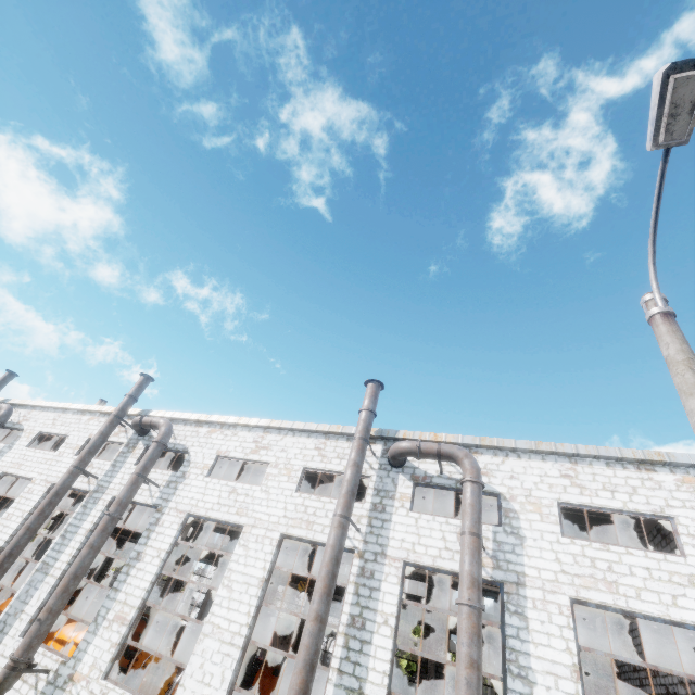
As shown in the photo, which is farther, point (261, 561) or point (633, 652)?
point (633, 652)

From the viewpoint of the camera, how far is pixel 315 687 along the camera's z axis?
20062 mm

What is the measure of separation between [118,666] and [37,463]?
12.8m

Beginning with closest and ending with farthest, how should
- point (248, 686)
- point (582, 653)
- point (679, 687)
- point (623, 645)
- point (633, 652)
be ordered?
point (679, 687)
point (633, 652)
point (623, 645)
point (582, 653)
point (248, 686)

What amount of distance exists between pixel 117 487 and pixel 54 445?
20056mm

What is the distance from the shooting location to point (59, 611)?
1197cm

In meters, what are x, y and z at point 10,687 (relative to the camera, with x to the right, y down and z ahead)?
(-10.48, 10.59, 10.80)

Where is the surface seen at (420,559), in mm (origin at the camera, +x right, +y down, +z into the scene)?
(2287, 6625, 10844)

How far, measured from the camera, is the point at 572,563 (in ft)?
32.0

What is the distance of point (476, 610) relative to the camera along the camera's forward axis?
8703 millimetres

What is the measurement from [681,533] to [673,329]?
9.19 metres

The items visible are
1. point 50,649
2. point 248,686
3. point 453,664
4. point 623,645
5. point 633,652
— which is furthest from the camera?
point 248,686

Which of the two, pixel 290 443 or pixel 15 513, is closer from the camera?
pixel 290 443

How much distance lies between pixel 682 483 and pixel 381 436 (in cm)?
929

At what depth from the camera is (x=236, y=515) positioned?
1360cm

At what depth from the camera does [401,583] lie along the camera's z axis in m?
10.7

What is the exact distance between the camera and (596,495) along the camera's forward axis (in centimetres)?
1070

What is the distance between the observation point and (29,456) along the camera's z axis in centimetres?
1953

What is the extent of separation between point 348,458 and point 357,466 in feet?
5.51

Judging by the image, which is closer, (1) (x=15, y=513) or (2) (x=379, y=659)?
(2) (x=379, y=659)

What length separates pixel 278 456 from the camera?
14.9 m

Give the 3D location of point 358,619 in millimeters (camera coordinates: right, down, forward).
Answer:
(336, 8018, 10242)

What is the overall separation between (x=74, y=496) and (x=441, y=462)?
47267 millimetres
